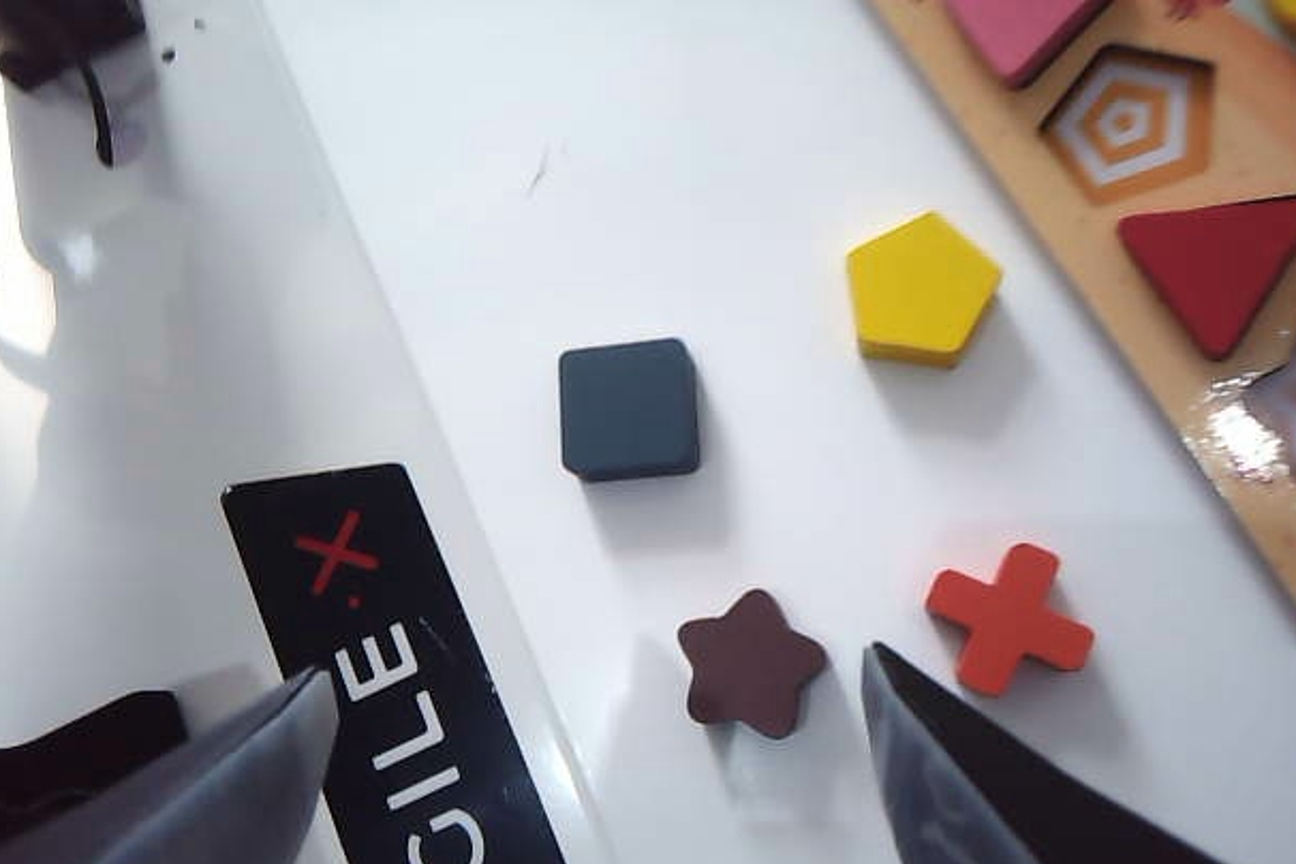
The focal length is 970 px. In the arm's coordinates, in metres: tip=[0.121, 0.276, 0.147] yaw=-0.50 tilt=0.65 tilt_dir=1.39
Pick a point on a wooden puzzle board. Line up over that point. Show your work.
Wooden puzzle board: at (1269, 97)
Where the gripper would land: (685, 693)
Gap right in the image ≈ 0.119 m
Gap up in the image ≈ 0.131 m
Image right, in the arm's axes = (cos(yaw), sin(yaw)) = (cos(-0.50), sin(-0.50)) = (0.878, -0.479)
Image up, in the arm's axes = (-sin(yaw), cos(yaw)) = (0.479, 0.878)
Move = gap right × image right + gap up × image up = 0.119 × (0.878, -0.479) + 0.131 × (0.479, 0.878) = (0.167, 0.058) m
New position = tip + move = (0.121, 0.276) + (0.167, 0.058) = (0.288, 0.334) m
Distance to move = √(0.167² + 0.058²) = 0.177 m
Lined up before moving (within 0.02 m)? 0.177 ≥ 0.02, so no
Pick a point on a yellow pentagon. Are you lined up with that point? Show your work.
Yellow pentagon: at (922, 287)
Where the gripper would land: (685, 693)
Gap right in the image ≈ 0.050 m
Gap up in the image ≈ 0.096 m
Image right, in the arm's axes = (cos(yaw), sin(yaw)) = (cos(-0.50), sin(-0.50)) = (0.878, -0.479)
Image up, in the arm's axes = (-sin(yaw), cos(yaw)) = (0.479, 0.878)
Move = gap right × image right + gap up × image up = 0.050 × (0.878, -0.479) + 0.096 × (0.479, 0.878) = (0.090, 0.060) m
New position = tip + move = (0.121, 0.276) + (0.090, 0.060) = (0.211, 0.336) m
Distance to move = √(0.090² + 0.060²) = 0.108 m
Lined up (within 0.02 m)? 0.108 ≥ 0.02, so no
